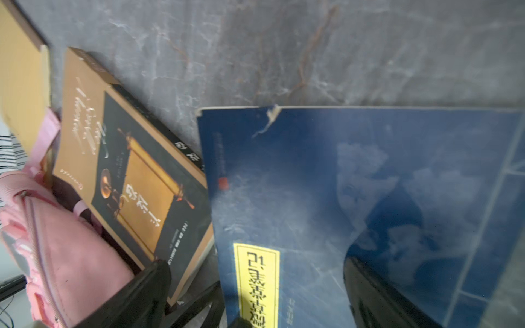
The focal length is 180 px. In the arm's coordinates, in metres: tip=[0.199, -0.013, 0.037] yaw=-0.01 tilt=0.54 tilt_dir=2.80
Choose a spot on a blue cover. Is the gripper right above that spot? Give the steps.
Blue cover: pixel (312, 185)
Going straight down, the gripper lands at: (266, 248)
Error right in the picture ≈ 0.022 m
Error up in the picture ≈ 0.040 m
Picture right, in the arm's axes = (cos(yaw), sin(yaw)) = (cos(-0.01), sin(-0.01)) = (1.000, -0.010)
Picture up, in the arm's axes = (-sin(yaw), cos(yaw)) = (0.010, 1.000)
Move = error right × picture right + error up × picture up = 0.022 × (1.000, -0.010) + 0.040 × (0.010, 1.000) = (0.022, 0.040) m
Target = tip + move = (0.199, -0.013) + (0.022, 0.040) = (0.221, 0.027) m
Distance to move = √(0.022² + 0.040²) = 0.046 m
Lined up (within 0.02 m)? 0.046 ≥ 0.02, so no
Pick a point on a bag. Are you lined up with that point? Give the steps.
Bag: pixel (70, 255)
Going straight down, the gripper lands at: (266, 248)
Error right in the picture ≈ -0.216 m
Error up in the picture ≈ -0.073 m
Picture right, in the arm's axes = (cos(yaw), sin(yaw)) = (cos(-0.01), sin(-0.01)) = (1.000, -0.010)
Picture up, in the arm's axes = (-sin(yaw), cos(yaw)) = (0.010, 1.000)
Move = error right × picture right + error up × picture up = -0.216 × (1.000, -0.010) + (-0.073) × (0.010, 1.000) = (-0.217, -0.071) m
Target = tip + move = (0.199, -0.013) + (-0.217, -0.071) = (-0.018, -0.084) m
Distance to move = √((-0.217)² + (-0.071)²) = 0.228 m
Lined up (within 0.02 m)? 0.228 ≥ 0.02, so no
